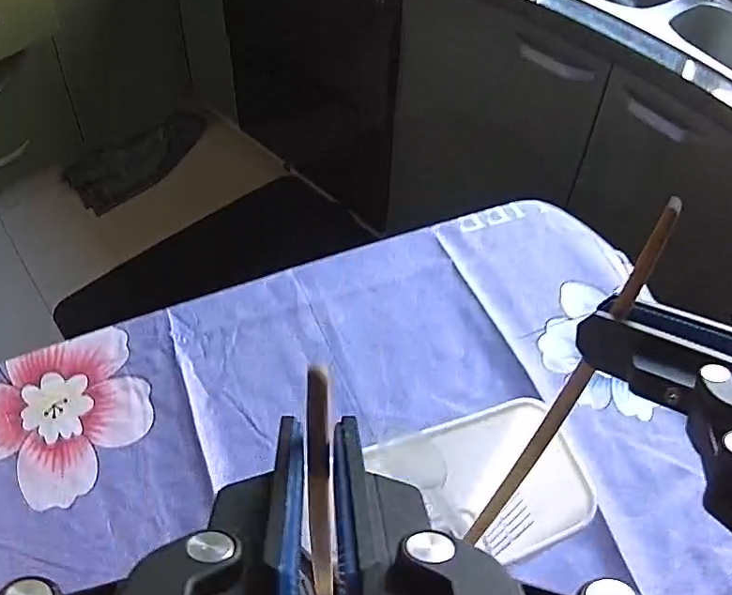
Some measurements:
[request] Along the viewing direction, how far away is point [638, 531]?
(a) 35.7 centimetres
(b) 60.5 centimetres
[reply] a
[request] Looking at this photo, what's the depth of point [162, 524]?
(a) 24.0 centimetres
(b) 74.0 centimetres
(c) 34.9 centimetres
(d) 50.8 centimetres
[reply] c
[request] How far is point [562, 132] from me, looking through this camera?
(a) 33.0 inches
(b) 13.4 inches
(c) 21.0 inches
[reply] a
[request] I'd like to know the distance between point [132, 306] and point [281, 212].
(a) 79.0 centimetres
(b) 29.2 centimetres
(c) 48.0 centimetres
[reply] c
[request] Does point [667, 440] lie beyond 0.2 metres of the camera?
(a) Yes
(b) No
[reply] a
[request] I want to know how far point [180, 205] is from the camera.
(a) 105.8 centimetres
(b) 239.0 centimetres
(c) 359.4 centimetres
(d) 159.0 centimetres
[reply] d
